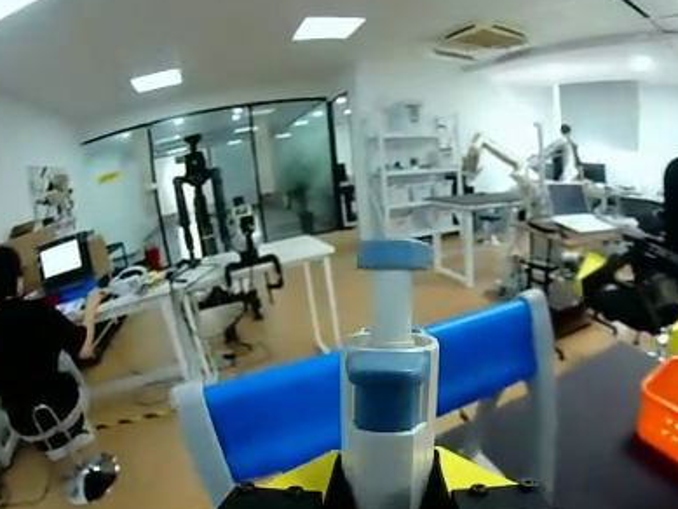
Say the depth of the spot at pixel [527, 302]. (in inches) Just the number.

11.1

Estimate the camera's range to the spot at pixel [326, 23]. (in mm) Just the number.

3110

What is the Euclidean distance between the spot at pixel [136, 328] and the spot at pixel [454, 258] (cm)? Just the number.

336.3

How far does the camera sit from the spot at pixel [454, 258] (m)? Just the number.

3.938

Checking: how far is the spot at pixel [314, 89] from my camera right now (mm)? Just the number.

5605

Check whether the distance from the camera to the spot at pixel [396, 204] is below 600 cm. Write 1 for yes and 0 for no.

1

